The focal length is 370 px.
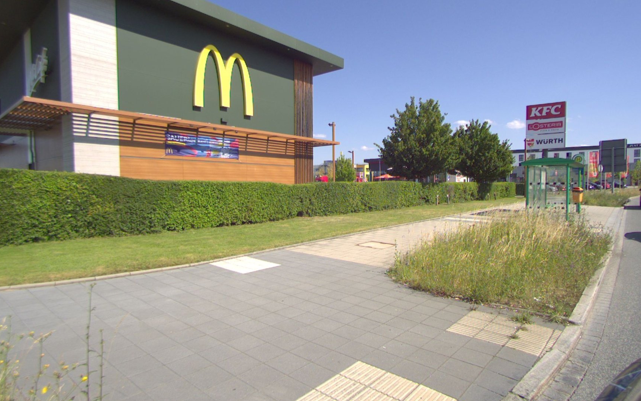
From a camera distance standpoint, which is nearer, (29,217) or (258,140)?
(29,217)

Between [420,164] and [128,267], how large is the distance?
60.7 ft

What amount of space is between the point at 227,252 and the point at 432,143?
57.5ft

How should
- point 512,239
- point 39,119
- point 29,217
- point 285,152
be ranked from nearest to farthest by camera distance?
point 512,239, point 29,217, point 39,119, point 285,152

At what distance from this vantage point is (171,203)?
10740 millimetres

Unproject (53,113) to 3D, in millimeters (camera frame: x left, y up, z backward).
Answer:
(10203, 3202, -14253)

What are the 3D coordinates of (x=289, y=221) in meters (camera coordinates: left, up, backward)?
(1.10, -0.73, -13.19)

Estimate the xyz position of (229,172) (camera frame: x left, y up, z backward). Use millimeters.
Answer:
(4696, 1398, -19079)

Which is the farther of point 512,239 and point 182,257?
point 512,239

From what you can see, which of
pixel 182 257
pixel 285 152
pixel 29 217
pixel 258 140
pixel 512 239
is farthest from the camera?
pixel 285 152

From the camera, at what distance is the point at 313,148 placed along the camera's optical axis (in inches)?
937

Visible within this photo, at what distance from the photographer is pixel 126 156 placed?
15.4 m

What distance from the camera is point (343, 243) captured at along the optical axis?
9199mm

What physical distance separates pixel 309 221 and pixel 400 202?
325 inches

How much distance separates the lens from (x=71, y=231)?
9.27 metres

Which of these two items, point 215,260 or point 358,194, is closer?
point 215,260

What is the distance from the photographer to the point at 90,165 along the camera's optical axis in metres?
14.4

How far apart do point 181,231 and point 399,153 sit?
15.0 meters

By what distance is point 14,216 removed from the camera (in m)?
8.44

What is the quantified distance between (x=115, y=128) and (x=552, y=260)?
15564 millimetres

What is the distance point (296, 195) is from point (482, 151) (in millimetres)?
20700

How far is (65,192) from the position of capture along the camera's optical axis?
8995 mm

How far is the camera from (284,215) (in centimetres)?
1390
